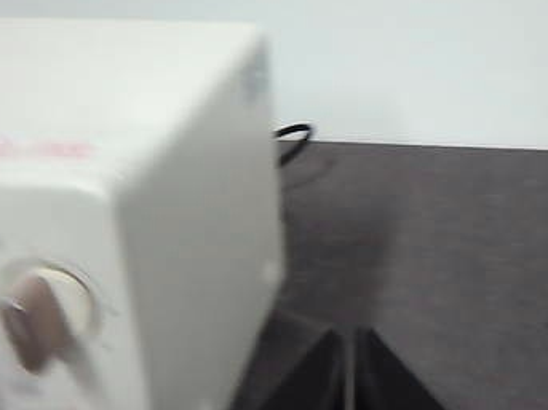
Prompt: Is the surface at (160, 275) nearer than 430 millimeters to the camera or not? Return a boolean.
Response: true

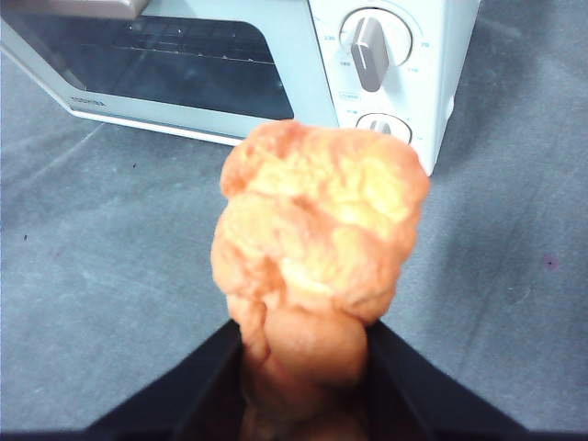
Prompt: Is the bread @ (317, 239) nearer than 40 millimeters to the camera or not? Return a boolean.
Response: false

